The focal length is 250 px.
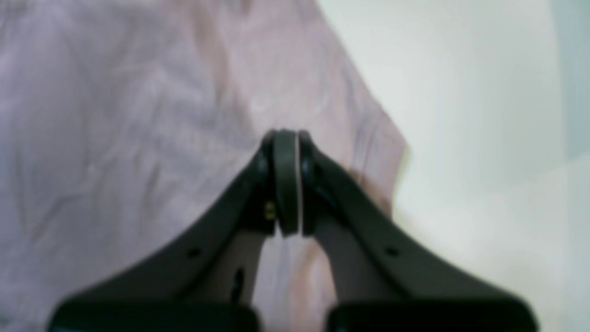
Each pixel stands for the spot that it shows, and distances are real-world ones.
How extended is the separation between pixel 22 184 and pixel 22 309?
7.5 cm

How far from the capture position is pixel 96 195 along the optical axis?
0.151 meters

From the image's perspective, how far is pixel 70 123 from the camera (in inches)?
6.00

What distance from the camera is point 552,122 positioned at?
0.519ft

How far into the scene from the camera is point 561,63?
0.161m

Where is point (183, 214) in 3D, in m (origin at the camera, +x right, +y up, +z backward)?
(-0.067, -0.029, -0.151)

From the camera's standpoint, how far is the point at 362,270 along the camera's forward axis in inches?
2.48

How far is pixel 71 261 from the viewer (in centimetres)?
14.9

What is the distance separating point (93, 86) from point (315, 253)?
0.169 meters

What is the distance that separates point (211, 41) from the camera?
0.157 metres

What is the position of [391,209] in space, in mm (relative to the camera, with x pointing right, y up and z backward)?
(58, -26, -153)

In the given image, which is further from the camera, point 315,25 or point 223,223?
point 315,25

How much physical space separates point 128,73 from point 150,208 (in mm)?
84

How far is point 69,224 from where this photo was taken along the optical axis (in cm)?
15.0

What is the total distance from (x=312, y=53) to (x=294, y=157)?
9.5 centimetres

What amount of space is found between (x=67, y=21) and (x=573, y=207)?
338mm

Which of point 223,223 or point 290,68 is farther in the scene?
point 290,68

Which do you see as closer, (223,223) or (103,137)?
(223,223)

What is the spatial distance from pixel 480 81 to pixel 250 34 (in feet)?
0.486

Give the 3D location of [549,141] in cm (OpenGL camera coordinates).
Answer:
(16.0, 1.6, -15.7)

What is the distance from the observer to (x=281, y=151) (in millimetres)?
92
